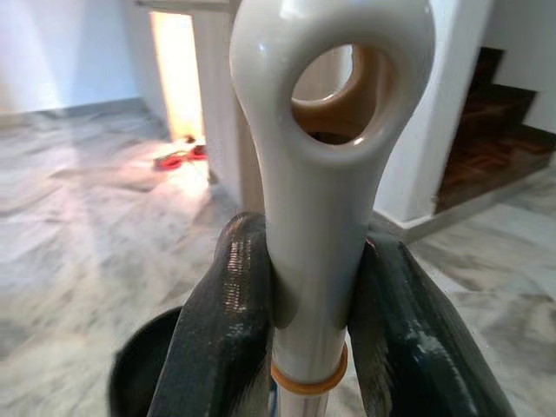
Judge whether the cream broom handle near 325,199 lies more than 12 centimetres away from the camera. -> no
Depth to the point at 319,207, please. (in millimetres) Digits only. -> 62
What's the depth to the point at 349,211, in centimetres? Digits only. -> 6.4
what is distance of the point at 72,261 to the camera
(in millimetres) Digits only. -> 1196
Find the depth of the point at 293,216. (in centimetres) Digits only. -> 6.4
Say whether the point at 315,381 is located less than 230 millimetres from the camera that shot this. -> yes
